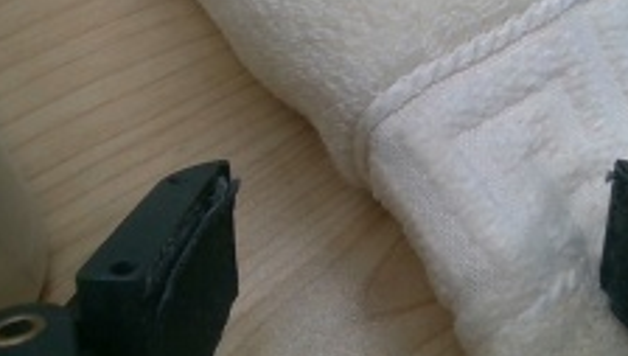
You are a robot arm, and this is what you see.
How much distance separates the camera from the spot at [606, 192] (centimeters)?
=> 10.5 centimeters
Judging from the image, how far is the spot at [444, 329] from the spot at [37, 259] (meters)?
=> 0.085 meters
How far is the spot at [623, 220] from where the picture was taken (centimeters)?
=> 8.9 centimeters
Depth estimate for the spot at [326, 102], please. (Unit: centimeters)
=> 11.0 centimeters
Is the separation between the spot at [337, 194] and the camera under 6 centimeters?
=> no
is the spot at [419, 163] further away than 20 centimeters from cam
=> no
